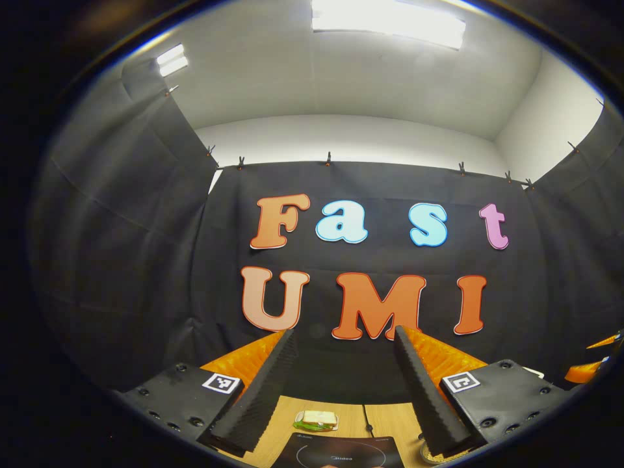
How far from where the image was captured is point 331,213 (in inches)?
38.12

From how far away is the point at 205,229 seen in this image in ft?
3.245

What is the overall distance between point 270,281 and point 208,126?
3206 mm

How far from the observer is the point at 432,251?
0.784 metres

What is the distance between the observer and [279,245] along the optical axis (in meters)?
0.936

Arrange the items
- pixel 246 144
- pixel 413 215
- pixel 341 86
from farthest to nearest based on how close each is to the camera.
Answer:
pixel 246 144, pixel 341 86, pixel 413 215

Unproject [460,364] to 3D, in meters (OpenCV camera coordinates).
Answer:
(0.078, 0.082, 0.070)

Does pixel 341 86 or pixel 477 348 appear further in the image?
pixel 341 86

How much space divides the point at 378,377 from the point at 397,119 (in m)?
2.980

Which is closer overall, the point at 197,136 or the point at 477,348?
the point at 477,348

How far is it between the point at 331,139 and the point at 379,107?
79.8 centimetres

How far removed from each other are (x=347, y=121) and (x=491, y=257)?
7.999 ft

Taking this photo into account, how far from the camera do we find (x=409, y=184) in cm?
96.0

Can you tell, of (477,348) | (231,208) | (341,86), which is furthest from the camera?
(341,86)

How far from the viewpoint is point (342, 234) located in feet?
2.971

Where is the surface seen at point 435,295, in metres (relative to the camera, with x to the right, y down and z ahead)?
(0.488, 0.284, 0.696)

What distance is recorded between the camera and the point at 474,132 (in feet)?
6.080

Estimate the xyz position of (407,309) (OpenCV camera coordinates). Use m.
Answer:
(0.367, 0.343, 0.708)

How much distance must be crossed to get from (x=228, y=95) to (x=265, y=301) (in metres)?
2.789

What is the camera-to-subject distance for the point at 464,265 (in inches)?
27.87

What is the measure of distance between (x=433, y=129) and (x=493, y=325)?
2.727 m

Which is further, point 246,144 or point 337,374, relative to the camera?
point 246,144

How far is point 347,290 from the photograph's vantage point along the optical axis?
798 millimetres
